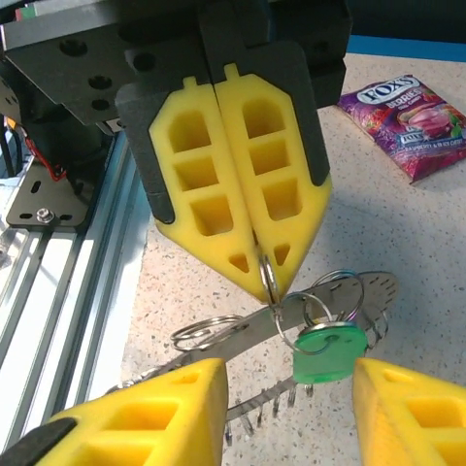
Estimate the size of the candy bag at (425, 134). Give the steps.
Actual size ≈ 14.5 cm
Edges: (376, 83), (454, 164)
Size in the image = √((454 − 376)² + (164 − 83)²) = 112 px
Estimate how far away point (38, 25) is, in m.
0.102
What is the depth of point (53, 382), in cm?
27.8
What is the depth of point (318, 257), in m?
0.361
